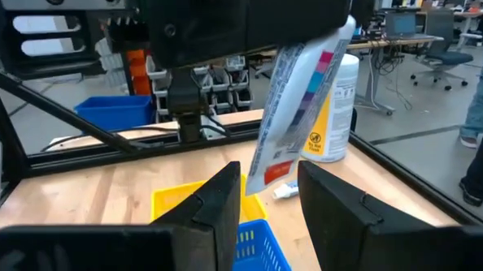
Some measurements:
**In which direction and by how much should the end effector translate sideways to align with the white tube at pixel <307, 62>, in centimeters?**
Roughly 1.2 cm to the right for the white tube at pixel <307, 62>.

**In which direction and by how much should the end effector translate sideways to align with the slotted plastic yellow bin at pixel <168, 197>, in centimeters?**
Roughly 12.7 cm to the left for the slotted plastic yellow bin at pixel <168, 197>.

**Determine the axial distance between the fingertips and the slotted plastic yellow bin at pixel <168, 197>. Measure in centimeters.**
24.8 cm along the approach axis.

